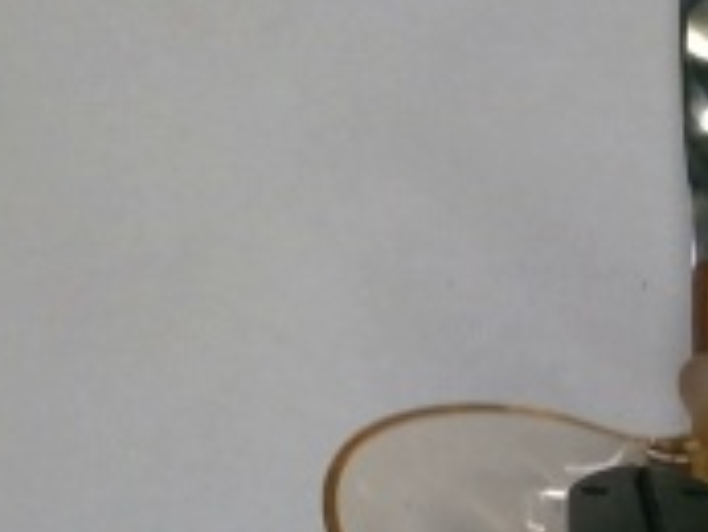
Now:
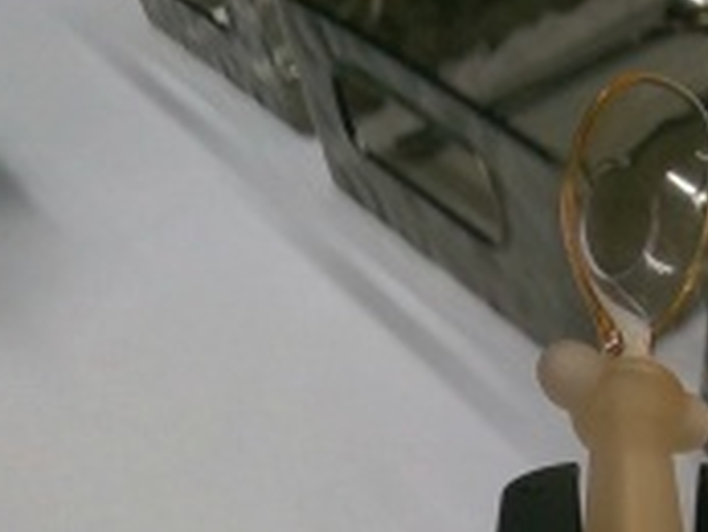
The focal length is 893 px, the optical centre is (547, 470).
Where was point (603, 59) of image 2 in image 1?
out of view
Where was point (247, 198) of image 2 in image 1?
out of view
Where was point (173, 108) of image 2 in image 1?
out of view
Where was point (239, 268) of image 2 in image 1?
out of view
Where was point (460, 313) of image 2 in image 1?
out of view
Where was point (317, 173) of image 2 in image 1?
out of view
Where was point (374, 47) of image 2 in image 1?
out of view
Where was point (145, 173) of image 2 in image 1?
out of view
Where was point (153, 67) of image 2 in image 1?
out of view
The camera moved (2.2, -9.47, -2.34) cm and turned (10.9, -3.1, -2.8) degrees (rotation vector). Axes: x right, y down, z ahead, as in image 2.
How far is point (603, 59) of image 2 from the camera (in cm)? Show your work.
Same point in image 1: out of view, so can't triangulate
Estimated depth ≈ 36.7 cm
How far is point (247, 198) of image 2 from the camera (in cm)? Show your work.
Same point in image 1: out of view, so can't triangulate
Estimated depth ≈ 33.6 cm
